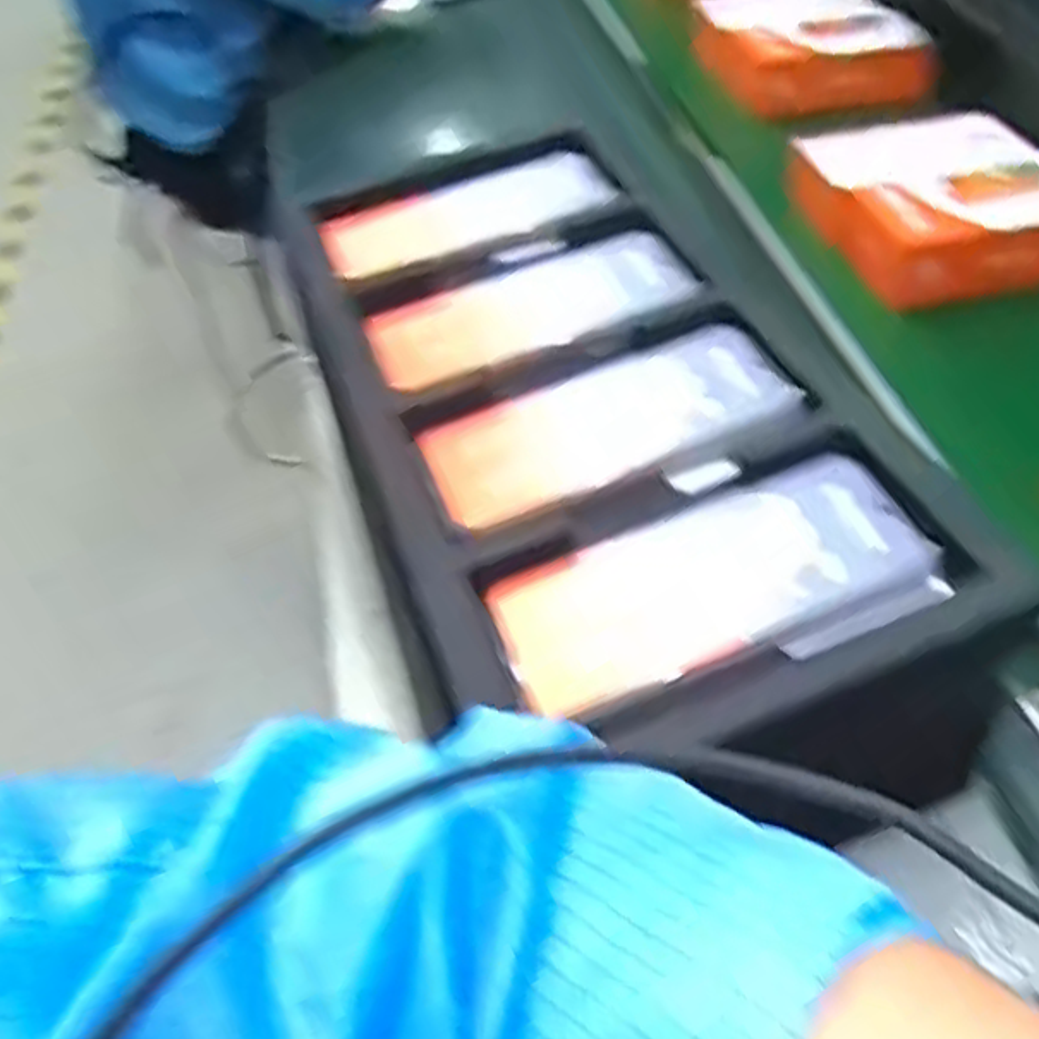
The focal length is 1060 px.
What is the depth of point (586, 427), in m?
0.50
